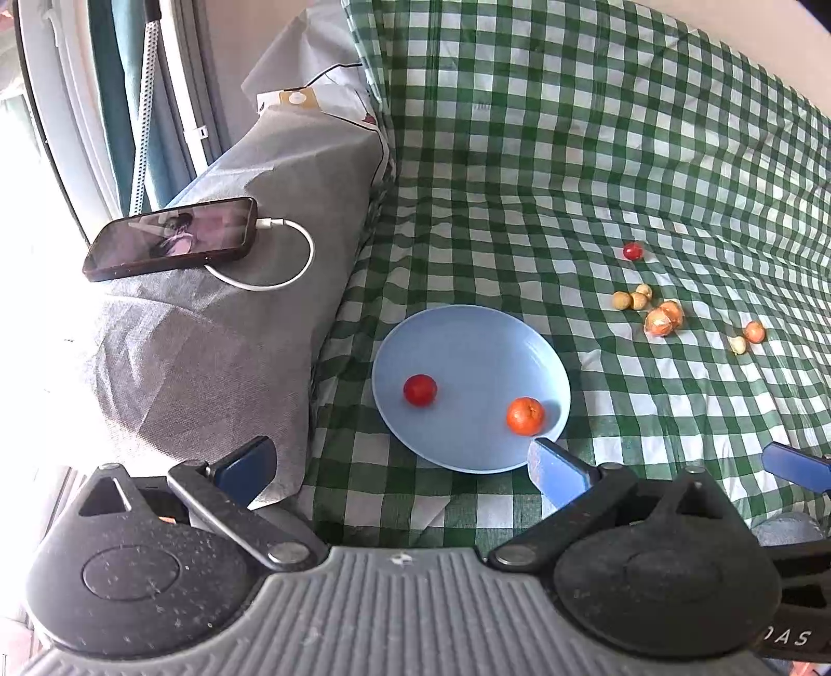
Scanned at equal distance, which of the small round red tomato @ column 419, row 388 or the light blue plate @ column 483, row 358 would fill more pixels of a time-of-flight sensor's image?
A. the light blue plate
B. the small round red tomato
A
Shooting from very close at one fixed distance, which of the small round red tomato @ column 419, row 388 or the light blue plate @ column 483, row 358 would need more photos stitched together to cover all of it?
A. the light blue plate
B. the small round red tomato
A
